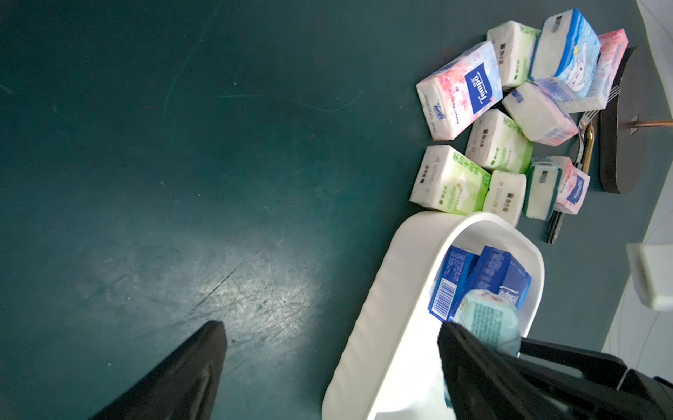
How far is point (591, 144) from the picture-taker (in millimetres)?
352

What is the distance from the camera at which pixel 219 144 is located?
0.15 metres

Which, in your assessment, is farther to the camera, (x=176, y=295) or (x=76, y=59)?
(x=176, y=295)

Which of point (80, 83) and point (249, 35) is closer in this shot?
point (80, 83)

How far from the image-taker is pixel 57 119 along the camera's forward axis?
11.9 centimetres

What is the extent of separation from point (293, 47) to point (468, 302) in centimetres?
20.8

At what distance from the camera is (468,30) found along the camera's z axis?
0.22 m

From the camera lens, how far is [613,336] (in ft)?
1.72

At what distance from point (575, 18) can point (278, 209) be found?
297mm

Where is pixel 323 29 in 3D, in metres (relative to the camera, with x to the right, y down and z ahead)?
(-0.008, -0.116, 0.167)

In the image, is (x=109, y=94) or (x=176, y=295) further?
(x=176, y=295)

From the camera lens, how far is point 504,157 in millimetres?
233

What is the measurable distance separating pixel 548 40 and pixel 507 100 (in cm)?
5.2

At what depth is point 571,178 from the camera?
287 mm

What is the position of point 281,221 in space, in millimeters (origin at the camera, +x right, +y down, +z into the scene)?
(-39, 11, 175)

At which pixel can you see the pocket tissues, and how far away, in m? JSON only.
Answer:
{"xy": [498, 146], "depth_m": 0.228}

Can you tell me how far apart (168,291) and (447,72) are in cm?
25.6

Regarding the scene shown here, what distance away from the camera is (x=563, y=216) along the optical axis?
34.6cm
